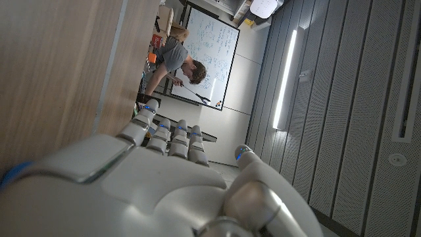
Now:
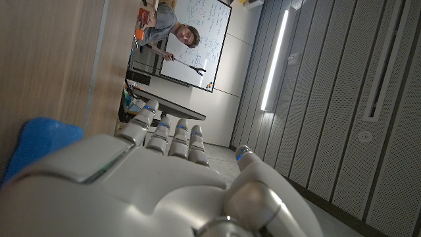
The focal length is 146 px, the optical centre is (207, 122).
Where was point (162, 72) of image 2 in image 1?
[173, 92]
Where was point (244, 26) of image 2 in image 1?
[252, 46]
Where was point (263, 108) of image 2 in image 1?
[275, 127]
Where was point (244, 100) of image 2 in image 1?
[254, 118]
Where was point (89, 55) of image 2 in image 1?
[96, 84]
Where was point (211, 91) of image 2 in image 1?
[221, 109]
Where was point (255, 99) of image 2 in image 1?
[266, 116]
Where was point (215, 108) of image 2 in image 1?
[225, 127]
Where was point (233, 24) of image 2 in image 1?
[241, 45]
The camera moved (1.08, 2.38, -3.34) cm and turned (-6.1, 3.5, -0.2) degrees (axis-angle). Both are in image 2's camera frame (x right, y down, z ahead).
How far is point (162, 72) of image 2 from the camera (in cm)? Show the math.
Same point in image 1: (173, 92)
Lens distortion: small, but non-square pixels can throw off triangulation
Depth by eye ≈ 196.1 cm
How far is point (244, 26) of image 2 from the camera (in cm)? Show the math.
Same point in image 1: (252, 46)
Lens distortion: small, but non-square pixels can throw off triangulation
Depth by eye ≈ 254.9 cm
